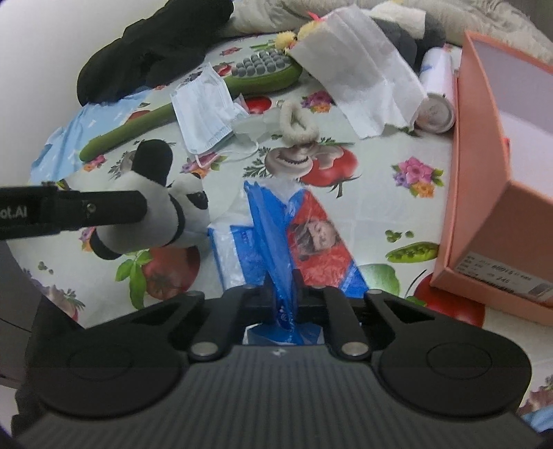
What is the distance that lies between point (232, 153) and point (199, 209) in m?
0.144

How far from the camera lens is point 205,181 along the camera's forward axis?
0.290 m

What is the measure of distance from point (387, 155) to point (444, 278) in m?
0.157

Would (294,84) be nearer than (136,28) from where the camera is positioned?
Yes

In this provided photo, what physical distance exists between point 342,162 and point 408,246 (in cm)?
11.6

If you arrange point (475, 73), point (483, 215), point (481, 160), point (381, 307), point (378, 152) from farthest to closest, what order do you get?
point (378, 152), point (475, 73), point (481, 160), point (483, 215), point (381, 307)

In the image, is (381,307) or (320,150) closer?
(381,307)

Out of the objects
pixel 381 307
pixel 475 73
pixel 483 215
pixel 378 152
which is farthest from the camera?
pixel 378 152

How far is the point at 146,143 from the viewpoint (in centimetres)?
15.6

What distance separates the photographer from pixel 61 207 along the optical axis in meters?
0.082

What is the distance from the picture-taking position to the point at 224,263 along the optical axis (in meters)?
0.161

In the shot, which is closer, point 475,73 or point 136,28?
point 475,73

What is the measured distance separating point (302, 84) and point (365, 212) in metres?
0.262

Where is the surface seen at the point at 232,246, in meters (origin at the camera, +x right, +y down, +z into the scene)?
(-0.032, 0.022, 0.168)

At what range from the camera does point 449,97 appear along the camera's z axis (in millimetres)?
235

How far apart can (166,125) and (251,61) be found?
18.0 centimetres

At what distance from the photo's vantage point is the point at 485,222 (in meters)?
0.102

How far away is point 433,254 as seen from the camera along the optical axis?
189 millimetres

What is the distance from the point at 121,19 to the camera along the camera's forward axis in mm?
986

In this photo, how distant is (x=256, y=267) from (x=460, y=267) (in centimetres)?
13.7

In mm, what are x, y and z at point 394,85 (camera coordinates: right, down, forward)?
(150, -168, 285)

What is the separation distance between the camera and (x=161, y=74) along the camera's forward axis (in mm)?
486

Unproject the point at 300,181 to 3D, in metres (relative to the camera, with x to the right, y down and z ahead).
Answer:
(0.020, -0.032, 0.262)
